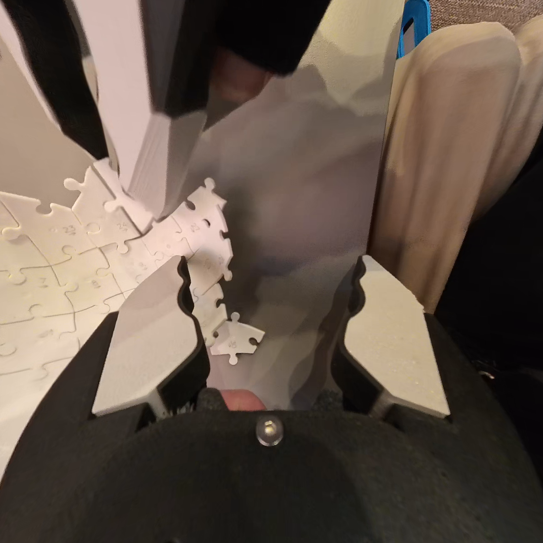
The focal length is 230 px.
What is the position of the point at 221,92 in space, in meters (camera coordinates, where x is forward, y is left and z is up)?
(0.065, 0.014, 0.052)

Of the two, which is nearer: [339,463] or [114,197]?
[339,463]

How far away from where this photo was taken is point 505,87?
13.3 centimetres

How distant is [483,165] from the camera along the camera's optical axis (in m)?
0.133

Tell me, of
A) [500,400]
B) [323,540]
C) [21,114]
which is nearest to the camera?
[323,540]

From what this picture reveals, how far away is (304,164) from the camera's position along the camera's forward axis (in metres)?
0.137

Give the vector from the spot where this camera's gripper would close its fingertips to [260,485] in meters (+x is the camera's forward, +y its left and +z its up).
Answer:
(-0.101, 0.002, -0.049)

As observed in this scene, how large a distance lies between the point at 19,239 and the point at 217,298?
0.304 feet

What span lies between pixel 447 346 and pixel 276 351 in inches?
3.94

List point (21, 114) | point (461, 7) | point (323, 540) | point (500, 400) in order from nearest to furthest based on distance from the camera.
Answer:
point (323, 540) < point (500, 400) < point (21, 114) < point (461, 7)

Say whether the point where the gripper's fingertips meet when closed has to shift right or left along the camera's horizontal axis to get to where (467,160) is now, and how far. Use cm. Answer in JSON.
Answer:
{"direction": "right", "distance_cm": 11.7}

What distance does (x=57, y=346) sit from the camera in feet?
0.359

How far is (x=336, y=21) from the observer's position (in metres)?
0.127

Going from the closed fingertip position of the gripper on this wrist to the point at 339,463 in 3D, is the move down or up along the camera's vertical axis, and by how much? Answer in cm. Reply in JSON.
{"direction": "down", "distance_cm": 4.7}

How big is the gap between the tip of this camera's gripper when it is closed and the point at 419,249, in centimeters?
9.5

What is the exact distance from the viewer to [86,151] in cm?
9.8

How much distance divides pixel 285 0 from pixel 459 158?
14.0 cm

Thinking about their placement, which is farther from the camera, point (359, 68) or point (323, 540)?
point (359, 68)

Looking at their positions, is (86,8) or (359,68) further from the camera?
(359,68)

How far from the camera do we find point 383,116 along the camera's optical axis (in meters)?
0.133

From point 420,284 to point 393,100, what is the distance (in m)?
0.130

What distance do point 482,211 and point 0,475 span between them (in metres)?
0.271

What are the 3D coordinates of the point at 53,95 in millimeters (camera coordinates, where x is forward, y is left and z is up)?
(78, 75, 60)

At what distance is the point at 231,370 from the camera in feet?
0.503

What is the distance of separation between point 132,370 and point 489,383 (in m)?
0.160

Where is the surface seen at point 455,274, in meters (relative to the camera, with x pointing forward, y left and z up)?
(0.140, -0.112, -0.002)

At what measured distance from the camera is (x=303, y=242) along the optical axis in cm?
14.3
